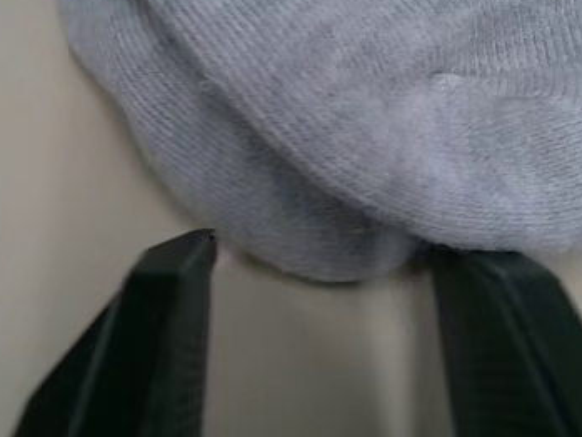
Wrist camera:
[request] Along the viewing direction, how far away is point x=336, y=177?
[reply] about 0.085 meters
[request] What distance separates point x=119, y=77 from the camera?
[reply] about 0.110 meters
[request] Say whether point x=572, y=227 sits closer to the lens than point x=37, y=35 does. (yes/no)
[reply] yes
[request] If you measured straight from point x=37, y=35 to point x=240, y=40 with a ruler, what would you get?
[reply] about 0.062 meters
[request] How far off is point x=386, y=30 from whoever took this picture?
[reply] about 0.096 meters
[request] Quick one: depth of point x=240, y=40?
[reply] about 0.089 meters
